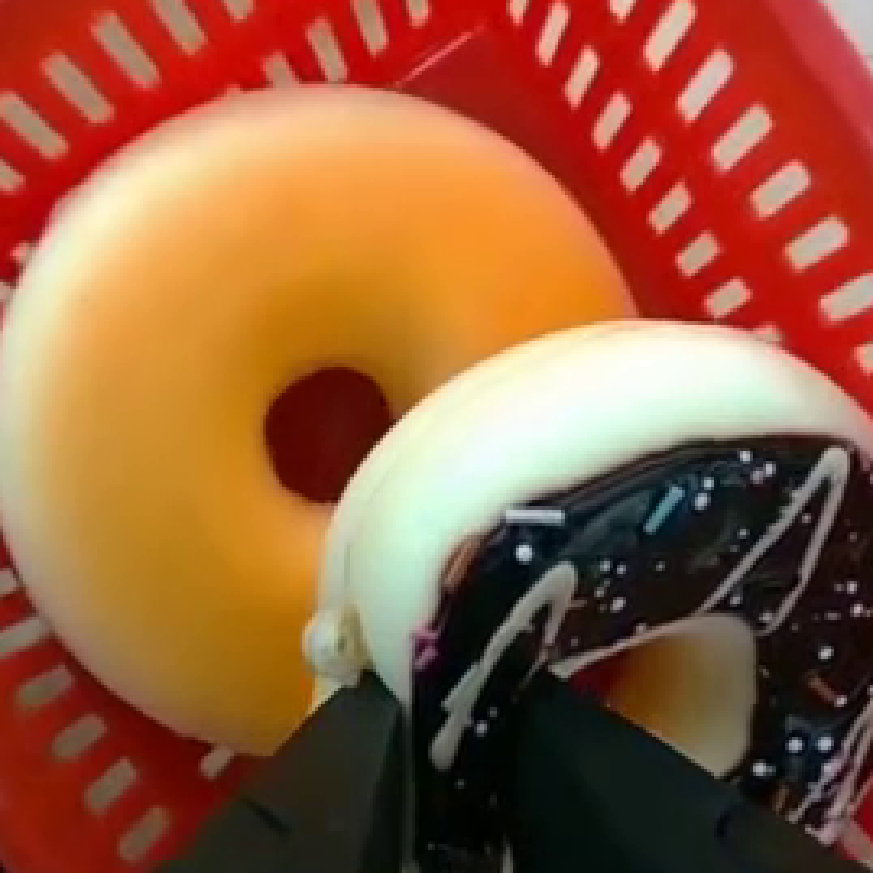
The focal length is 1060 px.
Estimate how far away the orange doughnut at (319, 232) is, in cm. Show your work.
Real size ≈ 7.4 cm
Opposite edges: (51, 624), (462, 117)
Size in pixels = sqrt((462 - 51)^2 + (624 - 117)^2) = 653 px
Distance from the camera = focal length * real size / size in pixels = 1060 * 7.4 / 653 = 12.0 cm
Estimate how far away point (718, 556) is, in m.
0.096
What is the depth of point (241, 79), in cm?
13.1
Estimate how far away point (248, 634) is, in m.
0.120
